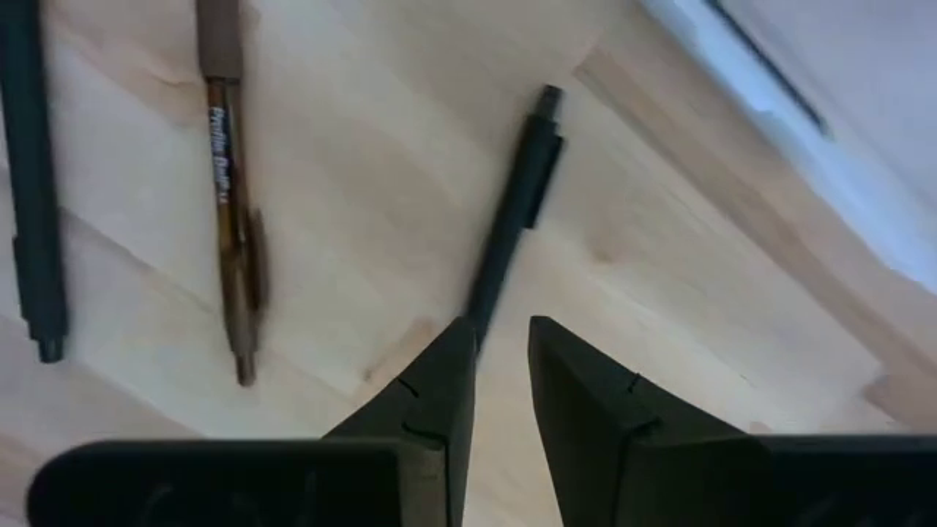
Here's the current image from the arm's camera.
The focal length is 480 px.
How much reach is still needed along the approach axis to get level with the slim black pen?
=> 4.8 cm
